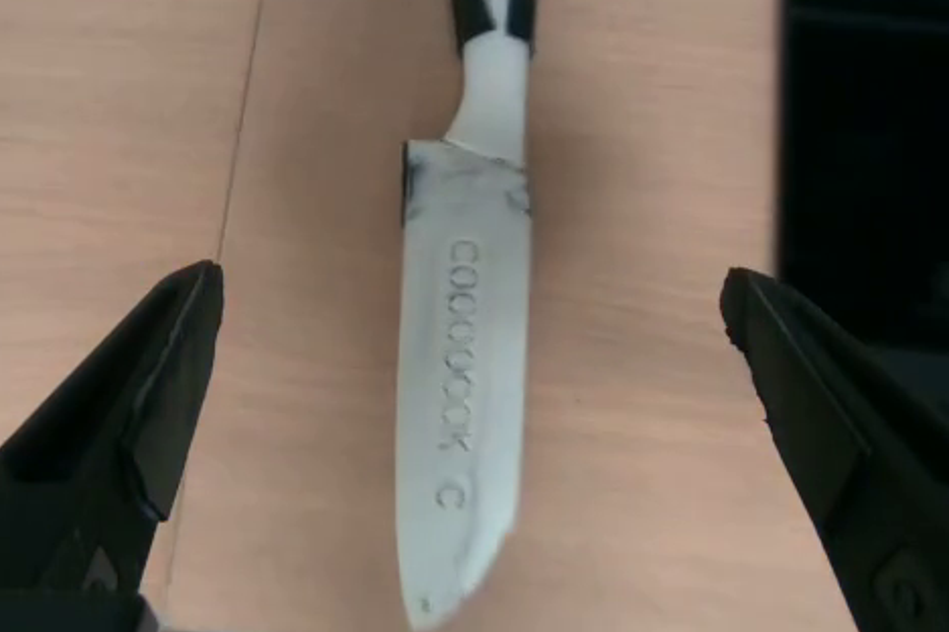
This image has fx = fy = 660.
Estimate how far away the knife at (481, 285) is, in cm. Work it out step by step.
Real size ≈ 3.8 cm
Edges: (401, 283), (527, 287)
Size in the image = √((527 − 401)² + (287 − 283)²) = 126 px
Distance from the camera = focal length × real size / size in the image = 660 × 3.8 / 126 = 19.9 cm
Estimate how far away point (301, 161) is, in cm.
21.4
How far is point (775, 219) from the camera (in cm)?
21.8
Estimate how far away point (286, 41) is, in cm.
21.8
